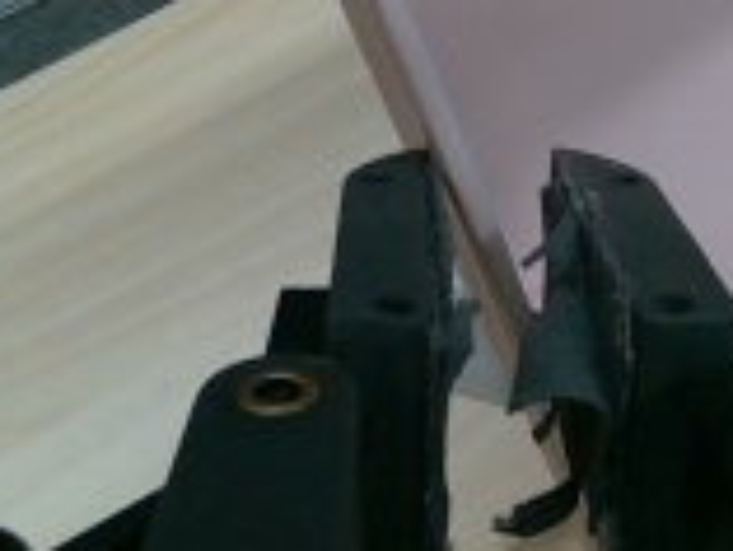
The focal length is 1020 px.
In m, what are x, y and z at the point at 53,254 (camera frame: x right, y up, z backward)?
(-0.100, 0.007, -0.332)

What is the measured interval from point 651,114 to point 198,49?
22.3 cm

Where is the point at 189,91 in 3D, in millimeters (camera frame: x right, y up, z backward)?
(-62, 65, -355)

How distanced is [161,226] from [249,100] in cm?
5.5

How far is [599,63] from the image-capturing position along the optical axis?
17.3cm

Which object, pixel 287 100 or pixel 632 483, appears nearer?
pixel 632 483

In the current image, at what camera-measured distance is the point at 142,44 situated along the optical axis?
14.32 inches

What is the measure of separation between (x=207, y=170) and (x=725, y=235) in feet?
0.659

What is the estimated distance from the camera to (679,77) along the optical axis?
17.7cm

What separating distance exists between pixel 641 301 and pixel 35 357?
0.267 meters

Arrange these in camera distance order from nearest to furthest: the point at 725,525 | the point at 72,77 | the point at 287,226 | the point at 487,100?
the point at 725,525 < the point at 487,100 < the point at 287,226 < the point at 72,77

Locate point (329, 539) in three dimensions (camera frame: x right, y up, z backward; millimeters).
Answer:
(-2, -15, -60)

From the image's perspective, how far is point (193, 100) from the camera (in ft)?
1.157

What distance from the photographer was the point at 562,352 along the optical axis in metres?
0.092

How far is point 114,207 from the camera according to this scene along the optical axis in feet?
1.107

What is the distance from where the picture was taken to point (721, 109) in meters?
0.179

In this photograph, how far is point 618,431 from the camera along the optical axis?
0.084 m

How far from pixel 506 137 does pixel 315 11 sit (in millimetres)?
215

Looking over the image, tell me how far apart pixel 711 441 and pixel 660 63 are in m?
0.112

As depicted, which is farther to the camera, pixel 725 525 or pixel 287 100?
pixel 287 100

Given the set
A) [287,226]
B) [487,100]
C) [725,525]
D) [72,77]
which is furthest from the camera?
[72,77]

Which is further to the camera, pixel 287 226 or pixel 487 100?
pixel 287 226

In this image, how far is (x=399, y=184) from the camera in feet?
0.362
